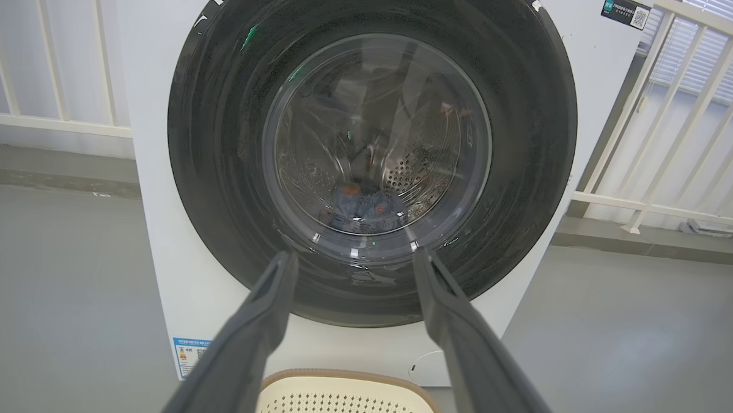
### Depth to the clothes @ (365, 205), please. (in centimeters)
Maybe 42.8 cm.

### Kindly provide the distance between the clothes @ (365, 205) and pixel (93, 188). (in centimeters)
About 100.6 cm, straight-line.

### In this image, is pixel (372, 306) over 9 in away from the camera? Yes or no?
yes

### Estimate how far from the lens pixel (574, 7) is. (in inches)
Pixel (574, 7) sits about 12.4 in away.

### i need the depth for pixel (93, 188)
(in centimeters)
That's 91.9 cm.

